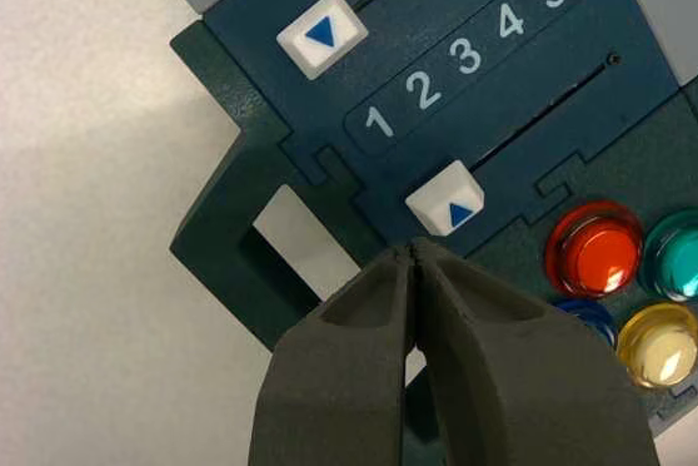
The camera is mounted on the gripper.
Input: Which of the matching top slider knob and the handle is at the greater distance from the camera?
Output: Of the matching top slider knob and the handle, the more distant from the viewpoint is the handle.
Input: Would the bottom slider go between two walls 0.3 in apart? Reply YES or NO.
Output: NO
